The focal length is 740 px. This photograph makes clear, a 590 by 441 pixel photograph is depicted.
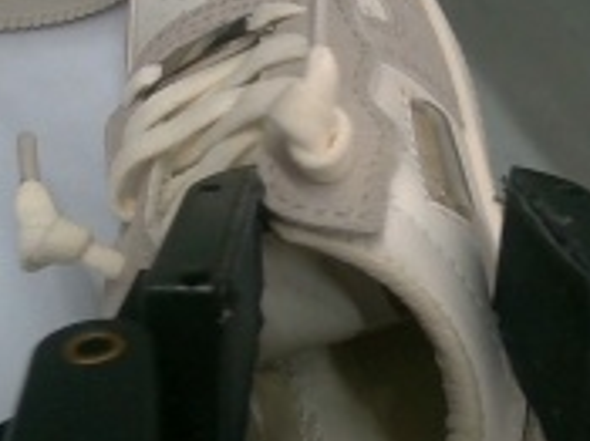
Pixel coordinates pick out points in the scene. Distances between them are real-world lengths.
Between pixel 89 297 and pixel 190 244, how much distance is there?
0.09 m

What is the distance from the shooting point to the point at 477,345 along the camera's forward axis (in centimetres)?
9.4

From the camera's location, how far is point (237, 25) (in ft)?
0.45

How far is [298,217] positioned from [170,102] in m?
0.04

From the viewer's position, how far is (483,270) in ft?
0.34

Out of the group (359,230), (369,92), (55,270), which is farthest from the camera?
(55,270)

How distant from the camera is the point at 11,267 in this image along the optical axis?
6.18 inches

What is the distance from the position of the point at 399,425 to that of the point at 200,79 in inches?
2.64

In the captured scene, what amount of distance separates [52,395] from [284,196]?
0.137 ft

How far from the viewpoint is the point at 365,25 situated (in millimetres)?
134

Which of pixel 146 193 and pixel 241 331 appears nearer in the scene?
pixel 241 331

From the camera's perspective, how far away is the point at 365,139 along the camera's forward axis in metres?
0.10

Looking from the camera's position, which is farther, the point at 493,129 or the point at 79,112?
the point at 493,129

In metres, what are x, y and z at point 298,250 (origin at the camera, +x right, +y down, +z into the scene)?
(0.001, 0.004, 0.098)

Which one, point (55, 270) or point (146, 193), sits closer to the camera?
point (146, 193)

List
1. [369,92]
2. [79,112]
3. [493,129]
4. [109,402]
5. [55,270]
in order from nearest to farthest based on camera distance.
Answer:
[109,402] → [369,92] → [55,270] → [79,112] → [493,129]

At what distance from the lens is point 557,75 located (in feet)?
0.86

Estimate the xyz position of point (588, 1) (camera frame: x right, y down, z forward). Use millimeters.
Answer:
(122, -91, 299)

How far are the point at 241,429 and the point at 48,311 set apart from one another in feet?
0.29

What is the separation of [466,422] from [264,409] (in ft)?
0.09

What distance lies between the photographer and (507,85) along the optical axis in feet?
0.81

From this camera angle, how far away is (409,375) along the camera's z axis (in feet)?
0.35

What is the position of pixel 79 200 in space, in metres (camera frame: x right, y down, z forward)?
(-0.050, -0.005, 0.172)
